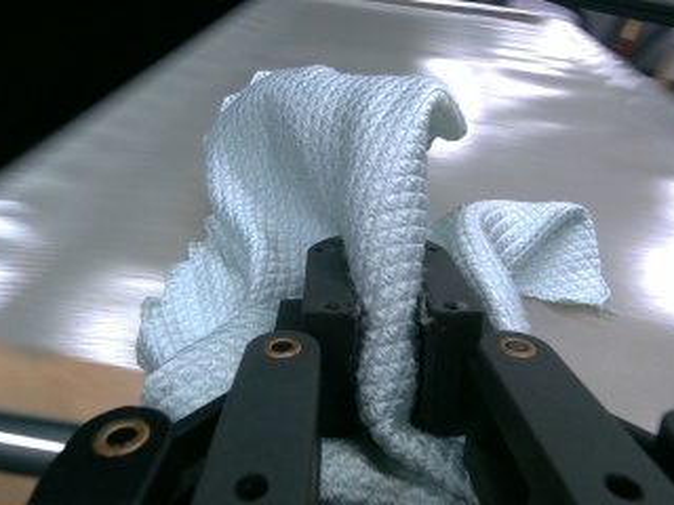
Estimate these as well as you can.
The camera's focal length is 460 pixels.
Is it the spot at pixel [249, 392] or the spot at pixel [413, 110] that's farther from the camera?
the spot at pixel [413, 110]
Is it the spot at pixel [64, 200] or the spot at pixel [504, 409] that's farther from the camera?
the spot at pixel [64, 200]
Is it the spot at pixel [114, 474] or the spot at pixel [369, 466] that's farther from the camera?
the spot at pixel [369, 466]
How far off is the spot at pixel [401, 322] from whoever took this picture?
8.2 cm
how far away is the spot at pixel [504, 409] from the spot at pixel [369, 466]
2.9 cm
